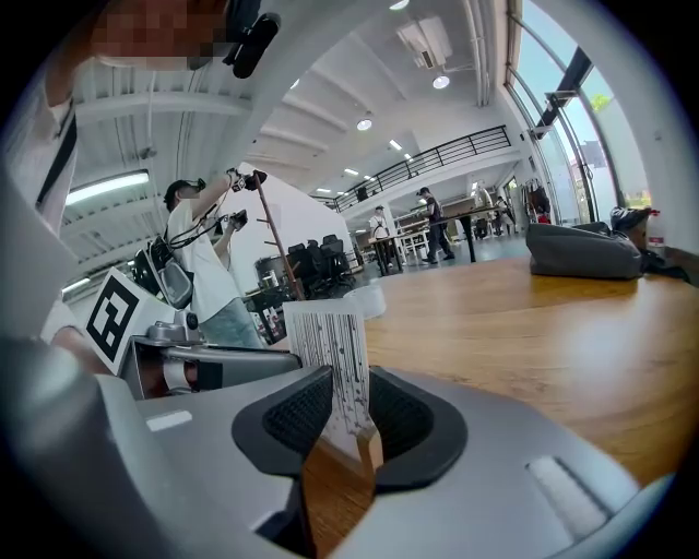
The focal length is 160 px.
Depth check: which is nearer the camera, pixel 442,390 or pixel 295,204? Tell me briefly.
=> Pixel 442,390, by the look of it.
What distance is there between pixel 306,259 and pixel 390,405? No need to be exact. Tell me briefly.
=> Best guess: 3.17 m.
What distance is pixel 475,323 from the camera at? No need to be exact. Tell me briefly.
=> 0.24 m or so.
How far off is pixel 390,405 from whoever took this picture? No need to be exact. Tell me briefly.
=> Somewhere near 0.07 m.
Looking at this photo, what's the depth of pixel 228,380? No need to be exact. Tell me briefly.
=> Maybe 0.09 m.
